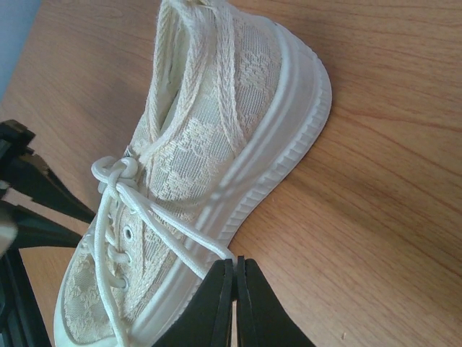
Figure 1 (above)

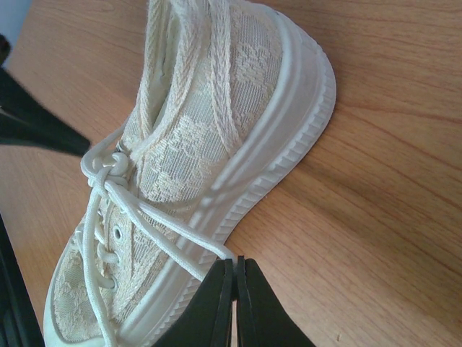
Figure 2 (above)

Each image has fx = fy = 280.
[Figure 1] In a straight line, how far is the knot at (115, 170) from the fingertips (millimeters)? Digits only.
78

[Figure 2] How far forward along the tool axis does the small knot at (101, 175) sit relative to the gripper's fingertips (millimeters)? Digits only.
48

